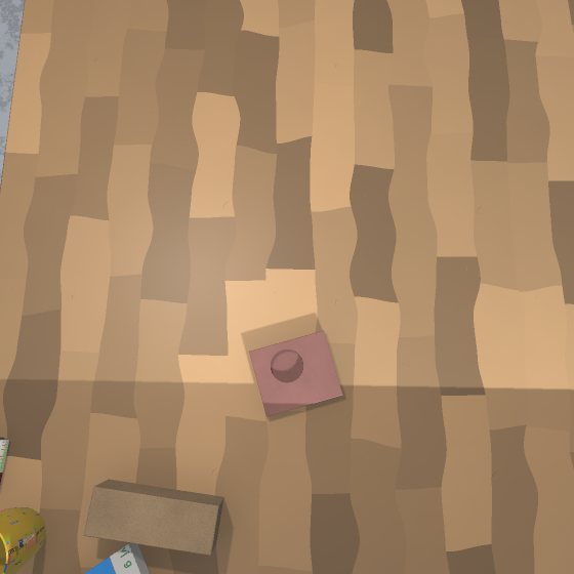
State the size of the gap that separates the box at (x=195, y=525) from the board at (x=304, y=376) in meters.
0.086 meters
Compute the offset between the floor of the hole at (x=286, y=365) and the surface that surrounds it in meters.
0.007 meters
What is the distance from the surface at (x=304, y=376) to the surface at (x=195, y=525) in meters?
0.167 meters
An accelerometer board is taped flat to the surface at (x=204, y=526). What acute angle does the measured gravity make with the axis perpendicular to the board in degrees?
0°
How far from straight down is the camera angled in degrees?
11°
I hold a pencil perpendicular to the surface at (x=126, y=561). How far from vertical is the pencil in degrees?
19°
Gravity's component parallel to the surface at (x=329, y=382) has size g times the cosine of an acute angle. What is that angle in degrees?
90°
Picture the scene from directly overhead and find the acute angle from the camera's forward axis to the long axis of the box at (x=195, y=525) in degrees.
84°
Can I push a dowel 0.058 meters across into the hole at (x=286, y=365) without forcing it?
no
